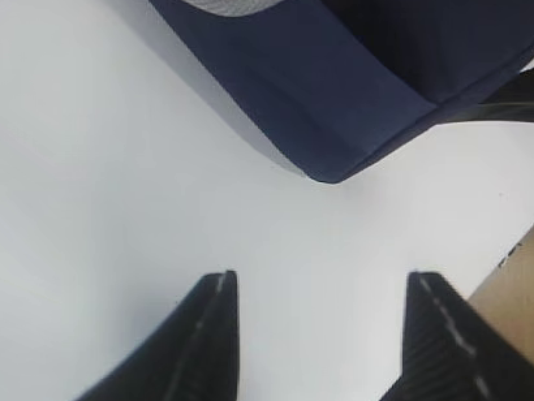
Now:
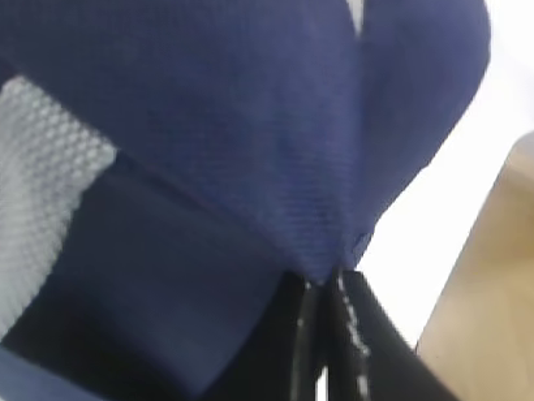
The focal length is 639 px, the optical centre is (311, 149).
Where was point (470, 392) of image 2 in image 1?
[526, 338]
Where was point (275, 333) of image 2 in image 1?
on the gripper
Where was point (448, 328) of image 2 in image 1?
[519, 274]
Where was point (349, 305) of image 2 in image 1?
on the gripper
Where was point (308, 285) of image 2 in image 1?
on the gripper
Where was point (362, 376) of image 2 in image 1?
on the gripper
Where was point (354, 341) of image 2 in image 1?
on the gripper
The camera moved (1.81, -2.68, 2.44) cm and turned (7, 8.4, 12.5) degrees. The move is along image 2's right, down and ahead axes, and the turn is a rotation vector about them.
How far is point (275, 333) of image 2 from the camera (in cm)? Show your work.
Same point in image 1: it moves with the camera, so can't triangulate
Depth by eye: about 9.2 cm
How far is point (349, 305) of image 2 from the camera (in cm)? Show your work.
Same point in image 1: it moves with the camera, so can't triangulate
Depth by eye: about 10.1 cm
